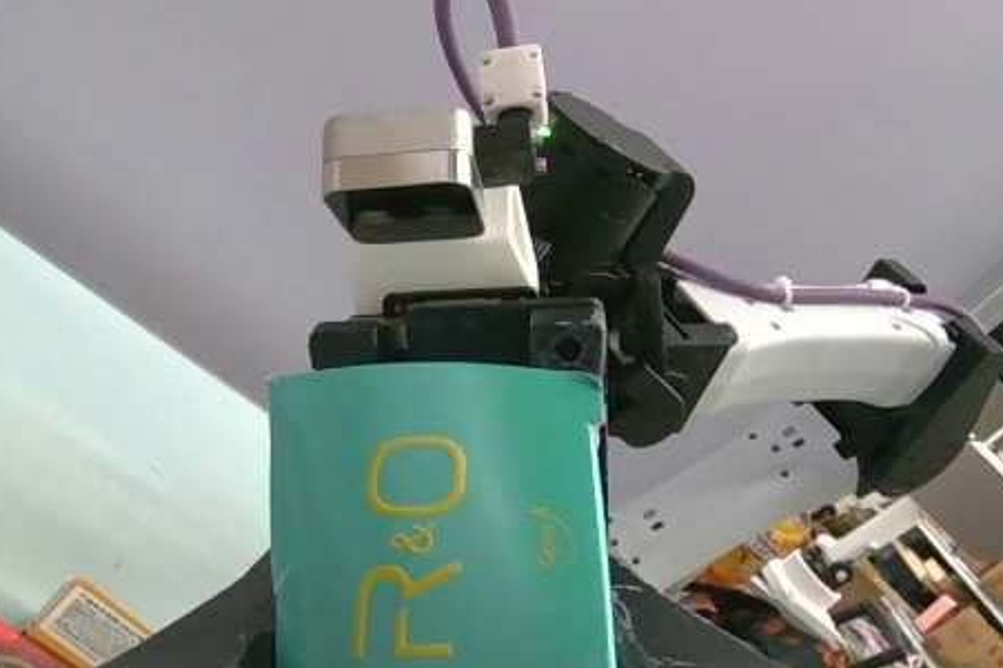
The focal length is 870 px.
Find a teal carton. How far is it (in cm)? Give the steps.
Position in the image: (444, 644)
Edges: (278, 612), (611, 609)
Apparent span = sqrt((611 - 278)^2 + (612 - 609)^2) = 333 px
Actual span: about 3.6 cm
Distance = focal length * actual span / apparent span = 870 * 3.6 / 333 = 9.4 cm
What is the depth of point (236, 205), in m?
0.770
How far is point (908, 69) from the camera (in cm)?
73.3
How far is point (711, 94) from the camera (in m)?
0.738
